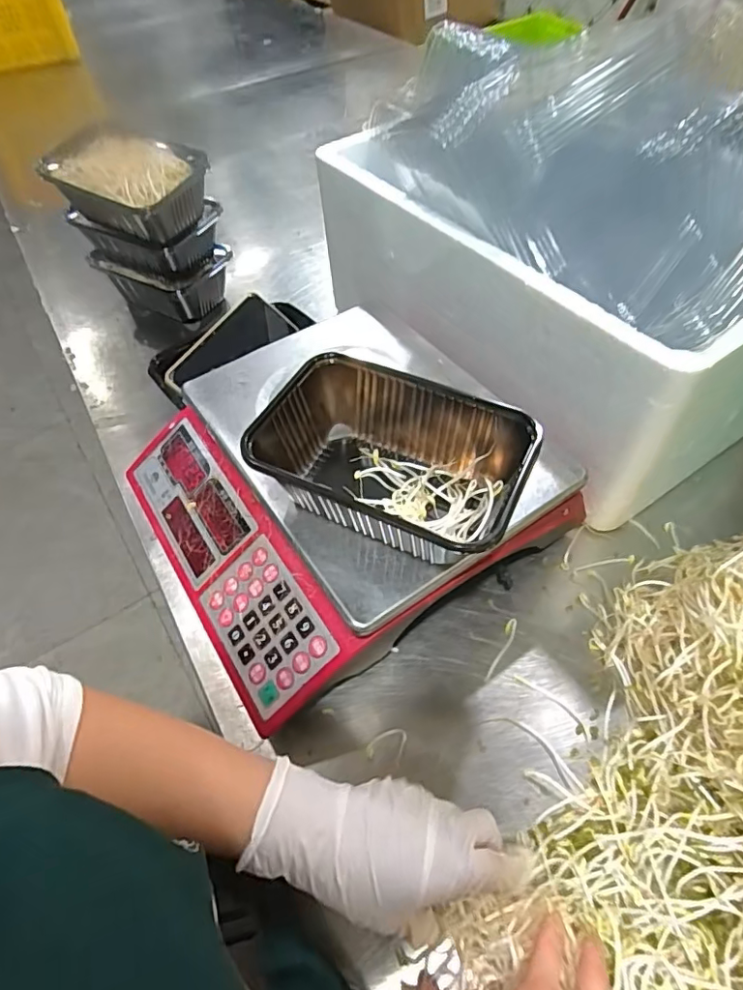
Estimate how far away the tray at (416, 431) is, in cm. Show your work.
Edges: (271, 400), (516, 508)
Physical size ≈ 19.2 cm
Size in the image = sqrt((516 - 271)^2 + (508 - 400)^2) = 268 px
Focal length ≈ 540 px
Depth = focal length * physical size / size in the image = 540 * 19.2 / 268 = 38.7 cm
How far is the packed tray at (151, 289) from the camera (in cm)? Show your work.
Edges: (88, 261), (232, 254)
Physical size ≈ 20.4 cm
Size in the image = sqrt((232 - 88)^2 + (261 - 254)^2) = 144 px
Depth = focal length * physical size / size in the image = 540 * 20.4 / 144 = 76.5 cm
